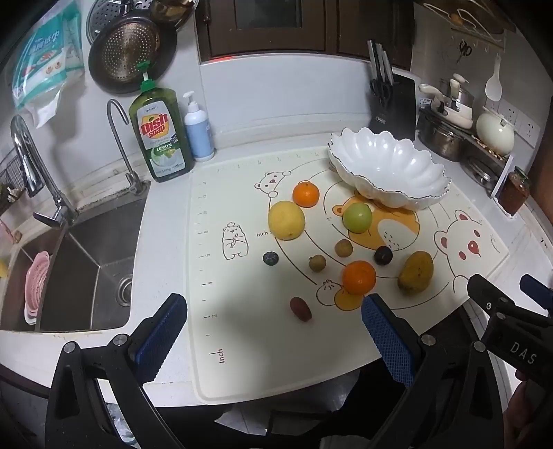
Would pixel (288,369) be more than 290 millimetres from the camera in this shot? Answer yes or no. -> no
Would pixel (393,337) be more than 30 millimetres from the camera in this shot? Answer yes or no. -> yes
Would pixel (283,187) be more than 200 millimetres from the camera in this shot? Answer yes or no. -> yes
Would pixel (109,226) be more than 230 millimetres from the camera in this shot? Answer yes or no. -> yes
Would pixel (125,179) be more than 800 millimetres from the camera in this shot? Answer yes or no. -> no
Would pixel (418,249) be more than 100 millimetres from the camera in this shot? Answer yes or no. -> yes
